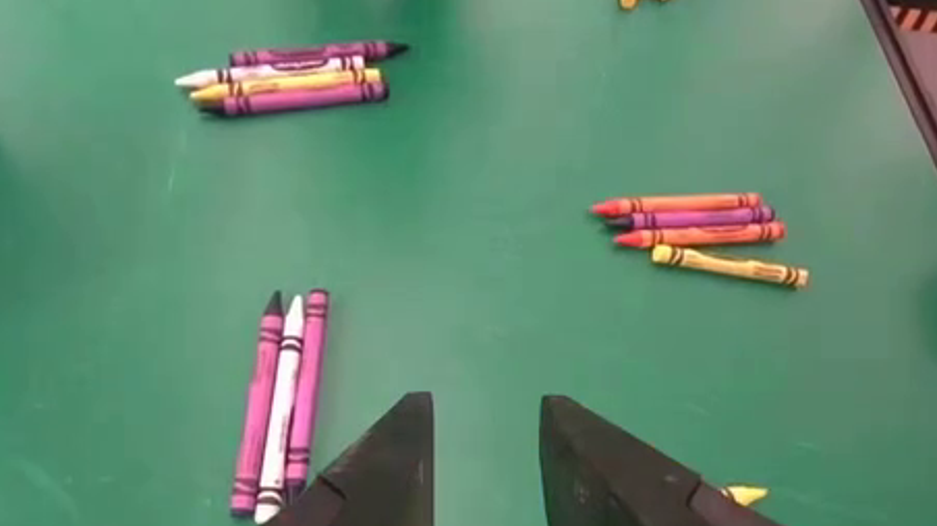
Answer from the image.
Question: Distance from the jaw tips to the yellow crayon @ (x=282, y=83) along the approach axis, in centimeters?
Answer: 24.3 centimeters

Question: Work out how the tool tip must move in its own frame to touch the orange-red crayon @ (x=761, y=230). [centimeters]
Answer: right 15.6 centimeters, down 2.4 centimeters and forward 23.3 centimeters

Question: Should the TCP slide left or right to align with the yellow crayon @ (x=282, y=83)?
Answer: left

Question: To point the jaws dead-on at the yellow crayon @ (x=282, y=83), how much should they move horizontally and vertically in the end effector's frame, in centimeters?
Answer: left 8.1 centimeters and up 4.6 centimeters

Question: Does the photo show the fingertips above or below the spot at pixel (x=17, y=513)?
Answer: above

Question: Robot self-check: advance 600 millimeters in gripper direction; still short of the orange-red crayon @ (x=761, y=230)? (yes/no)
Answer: no

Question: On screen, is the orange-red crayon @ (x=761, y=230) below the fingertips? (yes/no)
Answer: no

